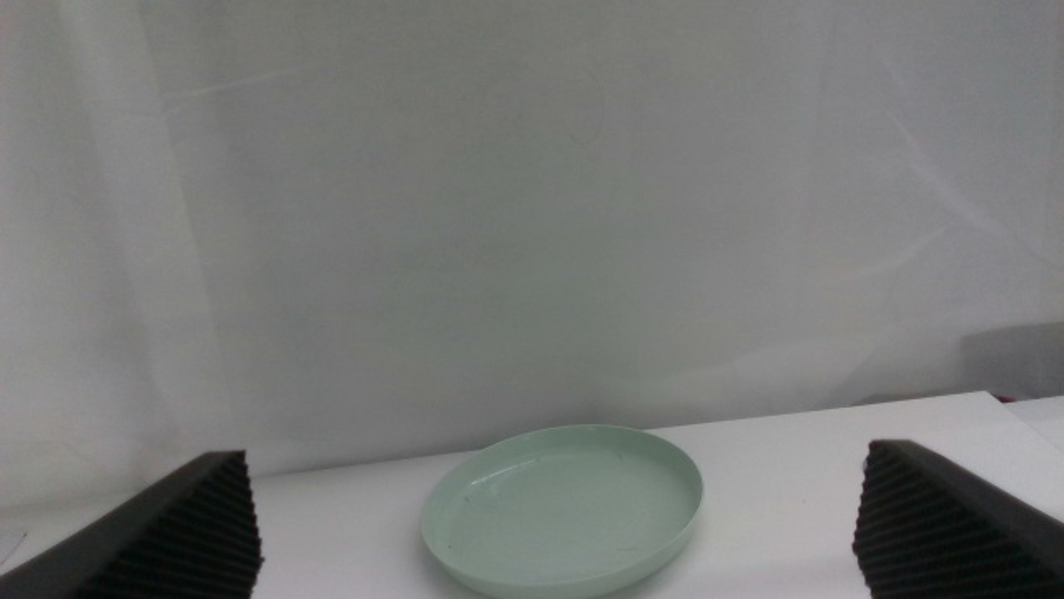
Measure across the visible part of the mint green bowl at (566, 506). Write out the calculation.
Real span ≈ 18.1 cm
Edge pixels: (423, 511), (697, 511)
Span in pixels = 697 − 423 = 274 px
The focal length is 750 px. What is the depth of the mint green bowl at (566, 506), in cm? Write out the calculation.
Depth = focal length × real span ÷ span in pixels = 750 × 18.1 ÷ 274 = 49.5 cm
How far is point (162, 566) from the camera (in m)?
0.094
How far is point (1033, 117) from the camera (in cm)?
58.8
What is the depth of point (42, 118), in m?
0.539
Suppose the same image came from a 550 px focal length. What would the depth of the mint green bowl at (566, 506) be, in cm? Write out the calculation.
Depth = focal length × real span ÷ span in pixels = 550 × 18.1 ÷ 274 = 36.3 cm
